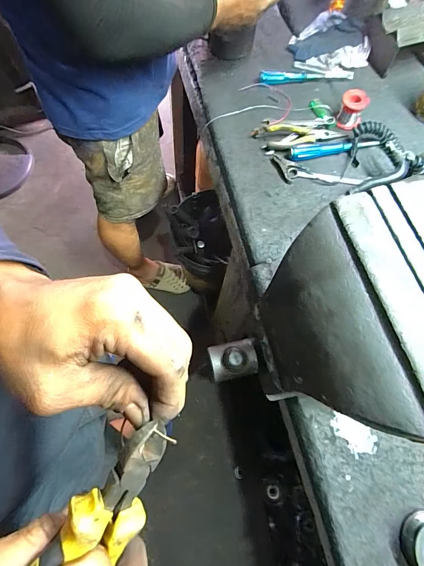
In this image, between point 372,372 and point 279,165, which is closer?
point 372,372

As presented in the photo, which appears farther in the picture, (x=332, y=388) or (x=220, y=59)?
(x=220, y=59)

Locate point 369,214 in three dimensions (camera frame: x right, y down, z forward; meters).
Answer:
(0.132, -0.060, 0.278)

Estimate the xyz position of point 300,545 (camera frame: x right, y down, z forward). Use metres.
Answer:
(0.237, 0.709, 0.945)

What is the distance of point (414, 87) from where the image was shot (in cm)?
71.8

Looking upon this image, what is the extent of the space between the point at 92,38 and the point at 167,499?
1370 mm

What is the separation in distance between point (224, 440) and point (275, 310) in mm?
1072

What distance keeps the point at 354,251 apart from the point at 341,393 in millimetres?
112

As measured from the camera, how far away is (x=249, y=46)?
0.725 m

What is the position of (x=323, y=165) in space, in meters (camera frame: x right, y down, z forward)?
(0.219, -0.236, 0.640)

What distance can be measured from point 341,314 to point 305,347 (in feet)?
0.149

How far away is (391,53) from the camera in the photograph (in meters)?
0.683

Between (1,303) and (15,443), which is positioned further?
(15,443)

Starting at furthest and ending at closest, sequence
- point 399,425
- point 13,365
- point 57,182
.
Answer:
point 57,182 > point 399,425 > point 13,365

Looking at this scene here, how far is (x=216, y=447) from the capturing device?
1242mm

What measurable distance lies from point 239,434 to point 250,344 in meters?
0.971

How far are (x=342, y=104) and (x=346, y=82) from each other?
4.39 inches

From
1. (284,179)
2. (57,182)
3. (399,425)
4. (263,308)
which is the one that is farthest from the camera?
(57,182)

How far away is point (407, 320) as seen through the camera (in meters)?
0.248

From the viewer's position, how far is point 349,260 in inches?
10.69

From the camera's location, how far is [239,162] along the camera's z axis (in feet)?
2.117

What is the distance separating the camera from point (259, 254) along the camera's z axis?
0.567m

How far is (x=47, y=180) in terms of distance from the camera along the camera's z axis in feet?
5.183
